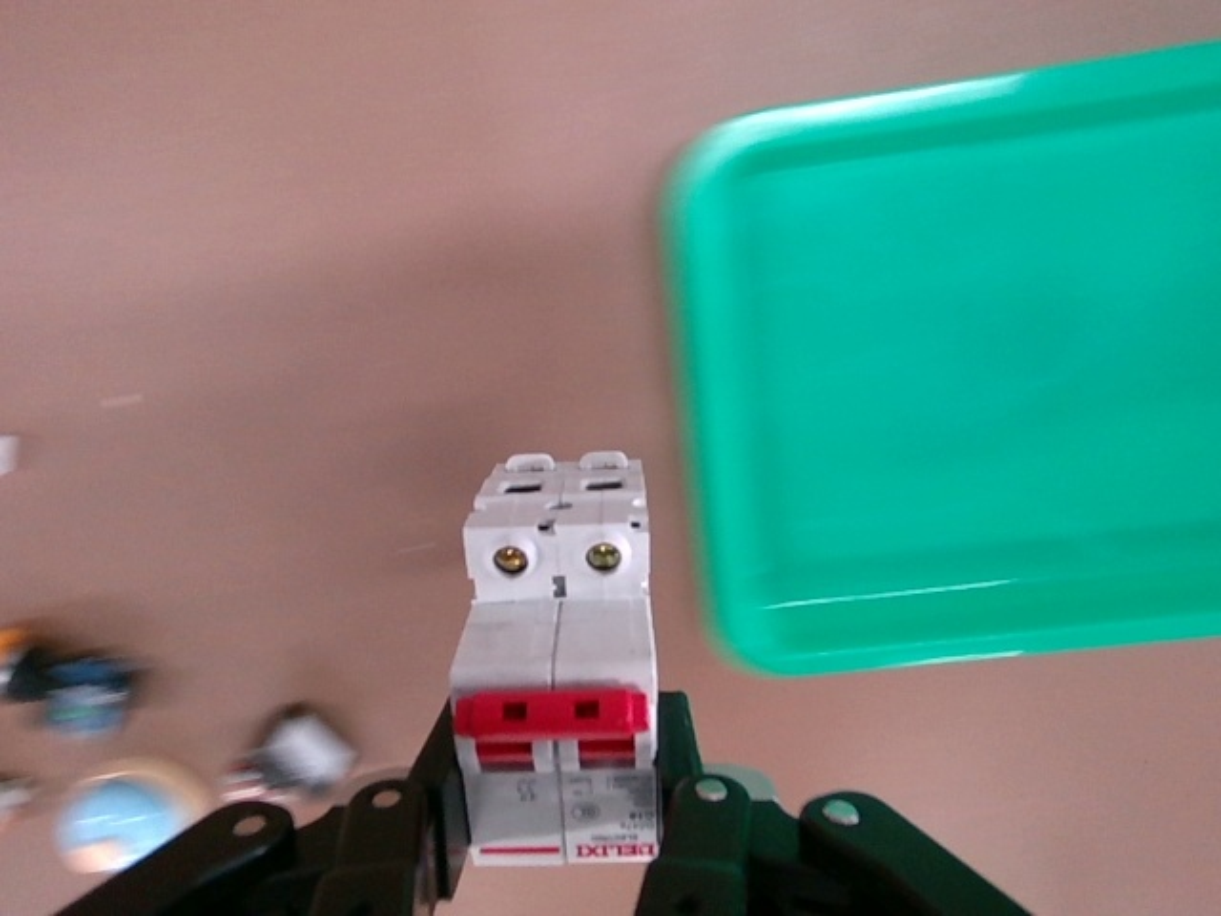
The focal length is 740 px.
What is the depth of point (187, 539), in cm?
38.2
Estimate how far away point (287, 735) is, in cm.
40.5
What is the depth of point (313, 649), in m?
0.407
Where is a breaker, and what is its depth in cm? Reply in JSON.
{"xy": [559, 649], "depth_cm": 13.4}
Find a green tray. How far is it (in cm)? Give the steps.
Pixel: (954, 380)
Edge pixels: (936, 86), (990, 656)
Size in the image = √((990 - 936)² + (656 - 86)²) = 573 px
Physical size ≈ 26.2 cm
Depth = focal length · physical size / size in the image = 740 · 26.2 / 573 = 33.8 cm
